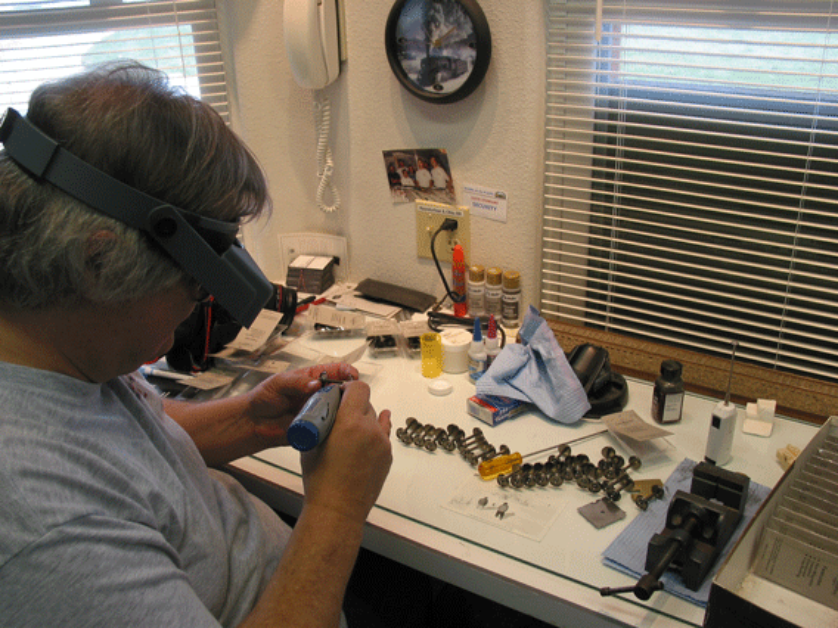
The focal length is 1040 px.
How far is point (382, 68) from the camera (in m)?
1.938
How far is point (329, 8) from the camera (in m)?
1.928
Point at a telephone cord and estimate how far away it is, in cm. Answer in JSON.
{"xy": [325, 157], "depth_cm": 208.9}
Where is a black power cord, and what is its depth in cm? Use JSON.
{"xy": [446, 227], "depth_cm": 196.6}
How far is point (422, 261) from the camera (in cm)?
206.1
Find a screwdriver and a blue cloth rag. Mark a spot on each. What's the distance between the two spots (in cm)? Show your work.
Screwdriver: pixel (518, 459), depth ≈ 153.9 cm
Blue cloth rag: pixel (536, 373), depth ≈ 169.8 cm
Gap in the image plane ≈ 12.6 cm
Depth gap = 169.8 - 153.9 = 15.9 cm
Distance = √(gap in the image plane² + depth gap²) = √(12.6² + 15.9²) = 20.3 cm
